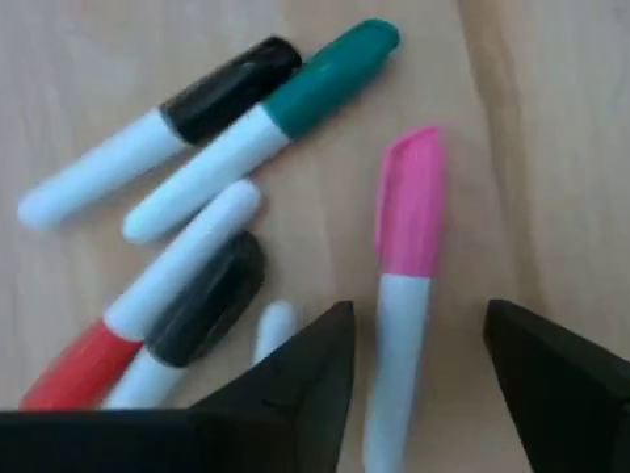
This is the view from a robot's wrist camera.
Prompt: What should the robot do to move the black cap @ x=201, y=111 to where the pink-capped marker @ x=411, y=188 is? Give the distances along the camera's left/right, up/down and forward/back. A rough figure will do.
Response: right 55 mm, down 22 mm, back 9 mm

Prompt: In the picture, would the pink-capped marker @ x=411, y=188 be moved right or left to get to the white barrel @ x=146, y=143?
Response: left

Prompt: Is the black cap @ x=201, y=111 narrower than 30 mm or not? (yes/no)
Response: yes

